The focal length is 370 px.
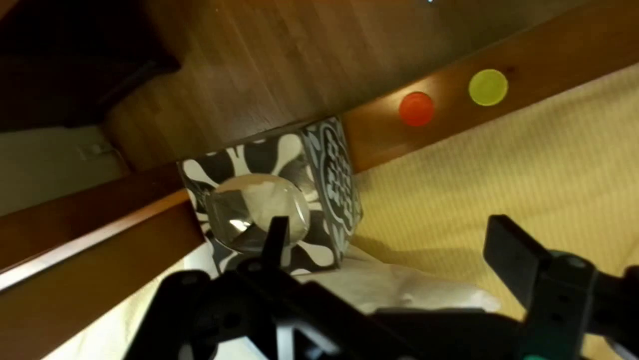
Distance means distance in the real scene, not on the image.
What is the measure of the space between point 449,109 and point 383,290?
209 millimetres

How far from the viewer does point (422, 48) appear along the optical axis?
1169mm

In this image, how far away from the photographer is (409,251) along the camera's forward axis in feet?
1.639

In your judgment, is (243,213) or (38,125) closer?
(243,213)

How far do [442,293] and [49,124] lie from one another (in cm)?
149.9

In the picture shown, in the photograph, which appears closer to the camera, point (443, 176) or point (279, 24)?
point (443, 176)

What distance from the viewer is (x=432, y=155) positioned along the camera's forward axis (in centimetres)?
46.3

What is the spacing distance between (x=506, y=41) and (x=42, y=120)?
1471 millimetres

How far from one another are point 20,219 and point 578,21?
66.2 cm

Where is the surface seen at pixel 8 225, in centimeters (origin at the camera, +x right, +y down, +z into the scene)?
(-39.8, 5.5, 46.8)

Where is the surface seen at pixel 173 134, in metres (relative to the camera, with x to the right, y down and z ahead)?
(-0.612, -0.198, 1.524)

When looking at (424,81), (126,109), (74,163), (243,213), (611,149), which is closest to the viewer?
(243,213)

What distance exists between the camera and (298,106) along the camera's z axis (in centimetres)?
133.9

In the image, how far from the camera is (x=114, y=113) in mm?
1577

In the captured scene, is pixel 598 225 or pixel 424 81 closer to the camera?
pixel 424 81

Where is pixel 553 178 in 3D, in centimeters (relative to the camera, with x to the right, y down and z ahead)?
(27.2, -0.4, 42.8)

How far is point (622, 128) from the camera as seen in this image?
0.392m

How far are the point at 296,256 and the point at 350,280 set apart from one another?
14.8cm

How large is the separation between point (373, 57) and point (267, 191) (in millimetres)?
1050

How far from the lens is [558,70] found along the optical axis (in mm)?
318

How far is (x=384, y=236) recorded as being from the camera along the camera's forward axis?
0.502 meters

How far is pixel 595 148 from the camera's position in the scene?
0.406 m

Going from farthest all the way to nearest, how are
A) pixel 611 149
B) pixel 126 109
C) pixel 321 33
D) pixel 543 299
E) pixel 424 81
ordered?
pixel 126 109 → pixel 321 33 → pixel 611 149 → pixel 424 81 → pixel 543 299
